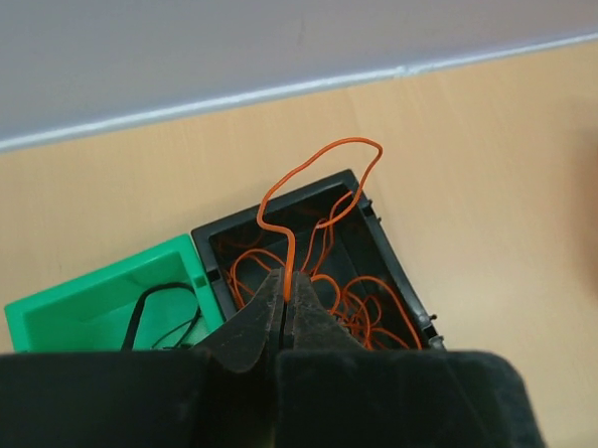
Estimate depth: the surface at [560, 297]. 33.4 centimeters
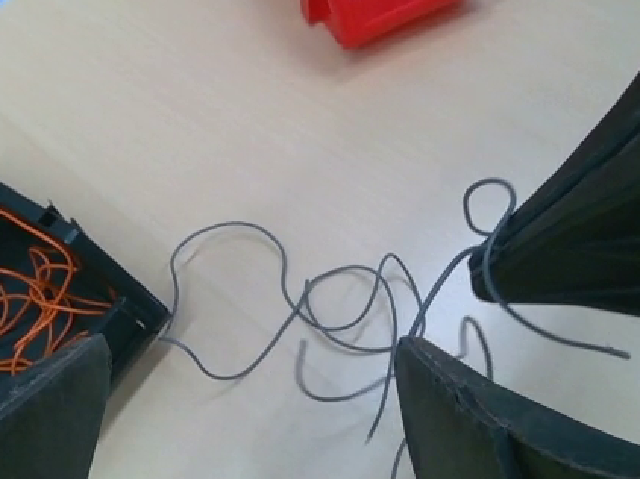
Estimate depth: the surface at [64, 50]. 42.8 centimeters
